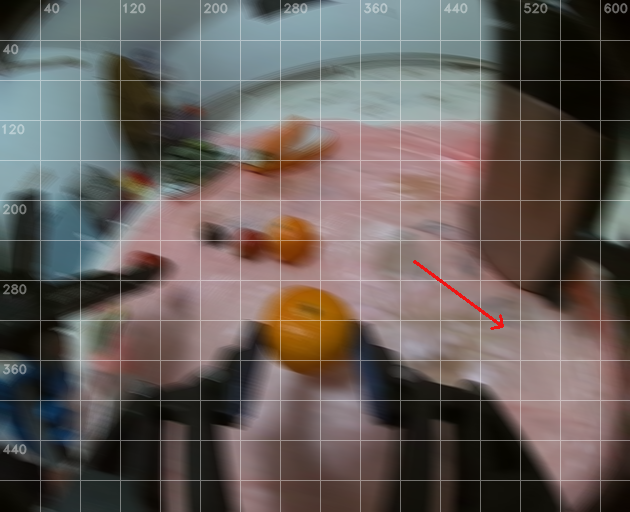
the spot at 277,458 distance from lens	11.4 cm
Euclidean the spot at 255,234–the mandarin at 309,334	17.3 cm
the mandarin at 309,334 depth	9.9 cm
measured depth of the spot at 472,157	25.4 cm
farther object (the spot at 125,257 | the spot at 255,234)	the spot at 125,257
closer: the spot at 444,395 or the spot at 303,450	the spot at 444,395
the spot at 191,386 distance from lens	6.4 cm
